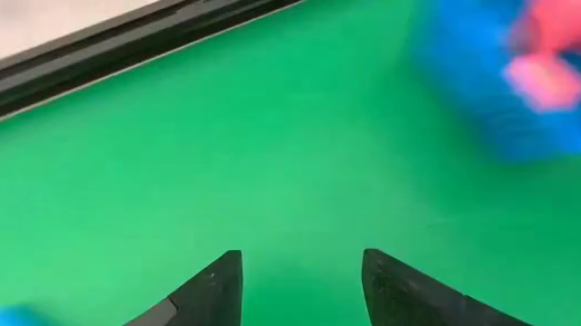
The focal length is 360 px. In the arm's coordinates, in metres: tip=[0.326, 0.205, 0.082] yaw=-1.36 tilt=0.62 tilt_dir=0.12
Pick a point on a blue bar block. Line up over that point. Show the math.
Blue bar block: pixel (13, 325)
Spot straight below the gripper: (280, 283)
Gap right in the picture ≈ -0.122 m
Gap up in the picture ≈ -0.019 m
Picture right, in the arm's axes = (cos(yaw), sin(yaw)) = (cos(-1.36), sin(-1.36)) = (0.209, -0.978)
Picture up, in the arm's axes = (-sin(yaw), cos(yaw)) = (0.978, 0.209)
Move = gap right × picture right + gap up × picture up = -0.122 × (0.209, -0.978) + (-0.019) × (0.978, 0.209) = (-0.044, 0.115) m
Target = tip + move = (0.326, 0.205) + (-0.044, 0.115) = (0.282, 0.320) m
Distance to move = √((-0.044)² + 0.115²) = 0.123 m
Lined up to begin with (within 0.02 m)? 0.123 ≥ 0.02, so no
